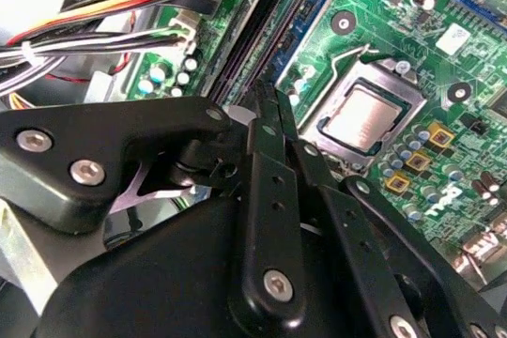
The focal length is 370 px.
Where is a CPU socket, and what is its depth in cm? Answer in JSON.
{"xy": [370, 103], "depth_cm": 19.5}
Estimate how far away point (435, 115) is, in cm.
20.2
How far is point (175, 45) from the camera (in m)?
0.162
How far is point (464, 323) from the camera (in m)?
0.082
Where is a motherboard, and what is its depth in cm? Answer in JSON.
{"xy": [397, 38], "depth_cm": 18.2}
